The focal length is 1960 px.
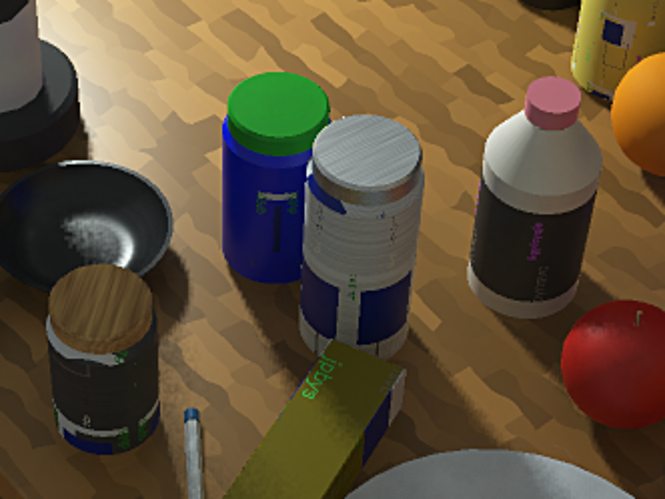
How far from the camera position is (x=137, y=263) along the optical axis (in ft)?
3.900

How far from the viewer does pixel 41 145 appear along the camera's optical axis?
1.240m

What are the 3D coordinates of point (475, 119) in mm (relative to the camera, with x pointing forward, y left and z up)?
(1301, -94, 86)

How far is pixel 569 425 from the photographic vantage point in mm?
1127

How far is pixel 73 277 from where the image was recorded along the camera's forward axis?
3.442 feet

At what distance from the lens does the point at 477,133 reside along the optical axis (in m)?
1.292

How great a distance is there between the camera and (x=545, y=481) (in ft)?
3.545

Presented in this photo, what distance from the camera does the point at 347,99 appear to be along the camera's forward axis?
130.9cm

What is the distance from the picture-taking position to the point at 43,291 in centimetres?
115.4

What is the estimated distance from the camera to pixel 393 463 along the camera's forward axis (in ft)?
3.616
